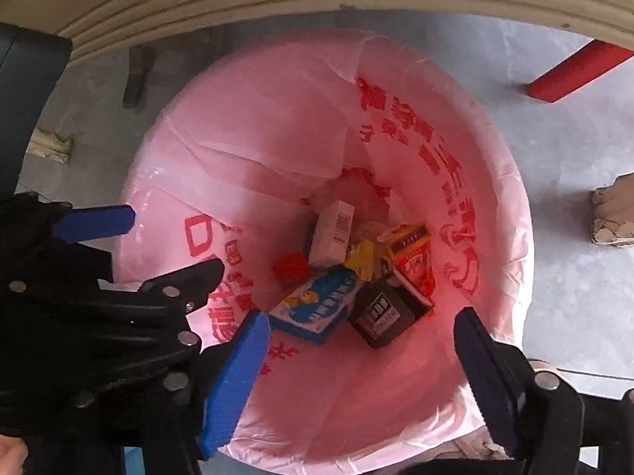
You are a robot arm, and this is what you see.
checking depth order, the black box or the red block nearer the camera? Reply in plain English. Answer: Looking at the black box and the red block, the camera sits closer to the black box.
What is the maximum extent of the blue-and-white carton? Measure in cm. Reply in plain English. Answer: Measured end to end, the blue-and-white carton is approximately 9.1 centimeters.
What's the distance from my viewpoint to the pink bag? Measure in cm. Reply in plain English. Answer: In camera coordinates, the pink bag has a depth of 27.2 centimeters.
